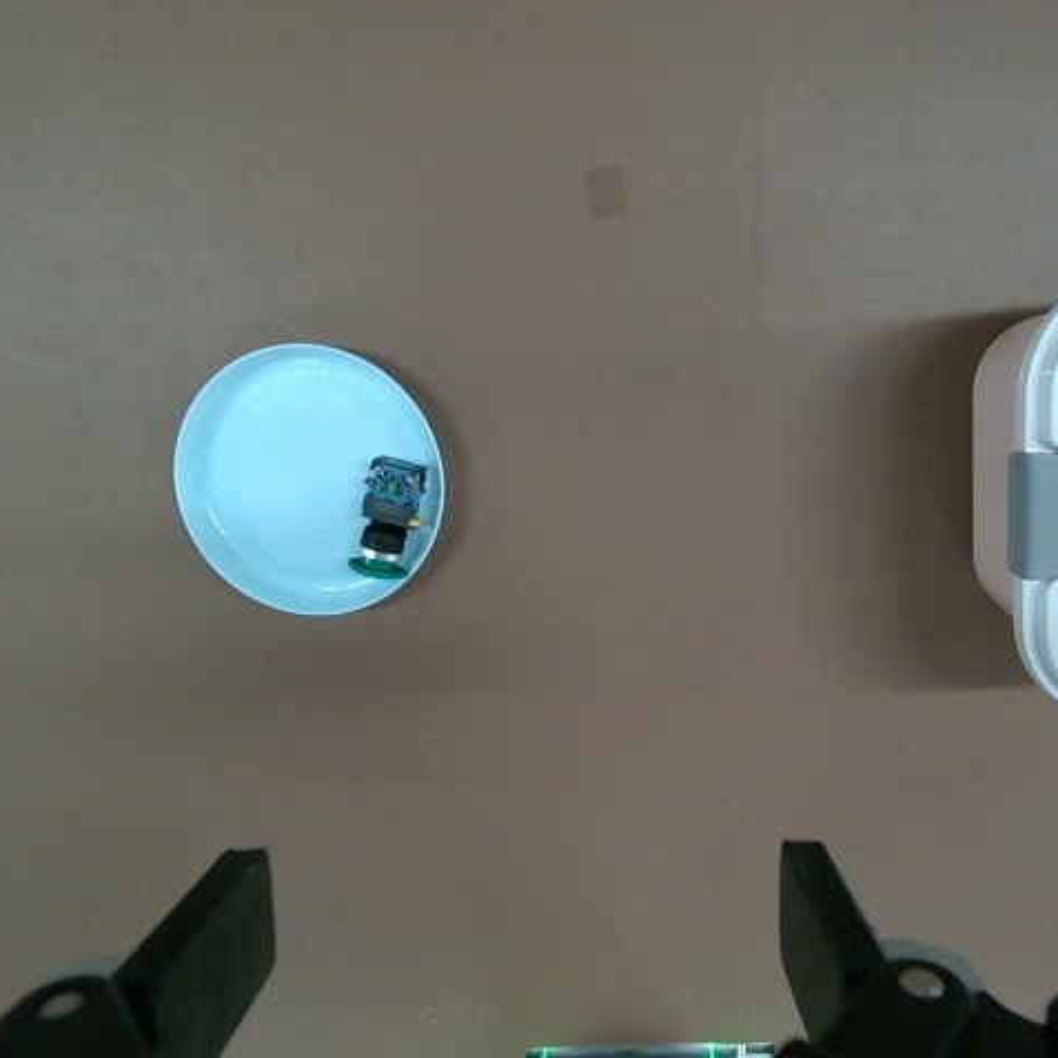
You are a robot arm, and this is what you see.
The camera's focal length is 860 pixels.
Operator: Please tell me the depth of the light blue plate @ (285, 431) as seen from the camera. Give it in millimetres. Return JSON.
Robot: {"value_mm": 586}
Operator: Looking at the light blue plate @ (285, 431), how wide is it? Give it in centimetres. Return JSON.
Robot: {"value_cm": 18.6}
